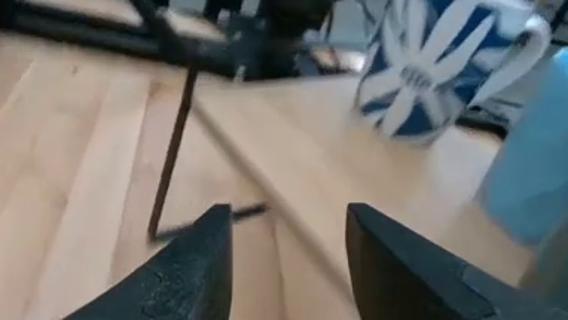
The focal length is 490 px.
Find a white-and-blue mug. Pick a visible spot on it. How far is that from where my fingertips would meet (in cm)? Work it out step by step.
Where the fingertips would meet: at (296, 222), depth ≈ 10.9 cm
White-and-blue mug: at (463, 33), depth ≈ 27.8 cm
Forward = object depth - fingertip depth = 27.8 - 10.9 = 16.9 cm
Right of the fingertips ≈ 11.3 cm
Down from the fingertips ≈ -8.0 cm
Distance = sqrt(forward^2 + right^2 + down^2) = sqrt(16.9^2 + 11.3^2 + (-8.0)^2) = 21.8 cm
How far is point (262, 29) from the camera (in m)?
0.700
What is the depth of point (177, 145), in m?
0.339
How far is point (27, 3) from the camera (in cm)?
62.2
